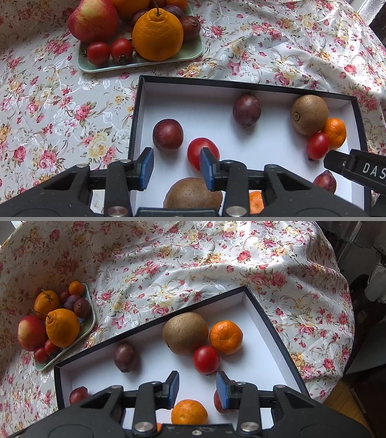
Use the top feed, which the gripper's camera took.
(1) Before I do anything, I need to know how wide the dark plum at pixel (168, 134) is. (in cm)
Solution: 3.2
(2) How wide does the passion fruit at pixel (247, 110) measure in cm?
Solution: 3.7
(3) Tell me the distance from the camera to the passion fruit at pixel (247, 110). (in cm)
Solution: 21.9
(4) How far is the green tray at pixel (190, 52) from where the picture was taken in cm?
Solution: 28.6
